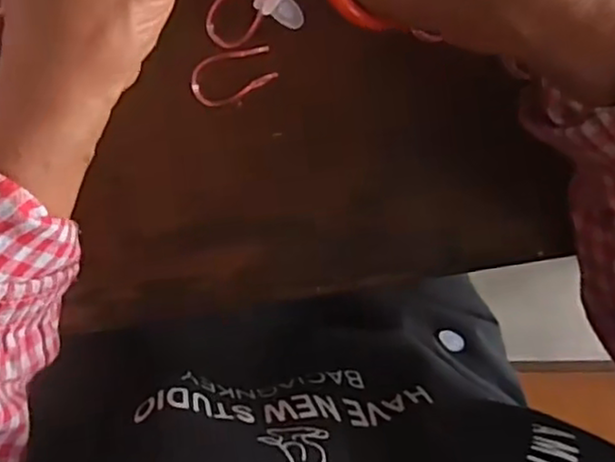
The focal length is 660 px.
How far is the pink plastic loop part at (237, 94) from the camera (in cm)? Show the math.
Endpoints: (195, 98), (276, 71)
True size ≈ 3.7 cm
Size in the image = √((276 − 195)² + (98 − 71)²) = 85 px
Depth = focal length × true size / size in the image = 660 × 3.7 / 85 = 28.7 cm
